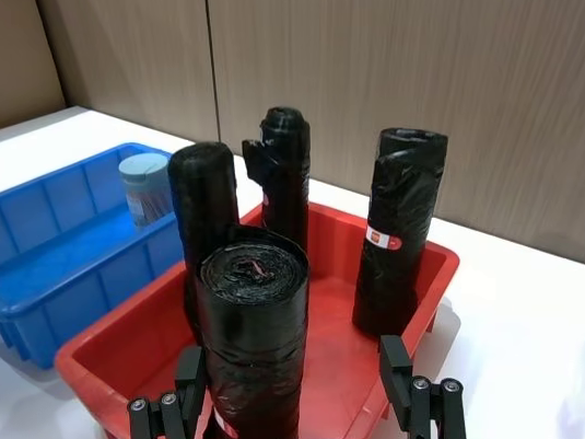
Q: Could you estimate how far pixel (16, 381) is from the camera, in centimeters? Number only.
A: 31.5
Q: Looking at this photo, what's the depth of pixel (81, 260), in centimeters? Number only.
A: 43.9
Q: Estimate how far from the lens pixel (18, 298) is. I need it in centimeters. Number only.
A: 39.0
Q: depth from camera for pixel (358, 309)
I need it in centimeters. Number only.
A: 35.0
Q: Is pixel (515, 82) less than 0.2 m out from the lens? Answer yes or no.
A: no
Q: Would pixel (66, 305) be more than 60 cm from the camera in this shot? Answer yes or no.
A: no
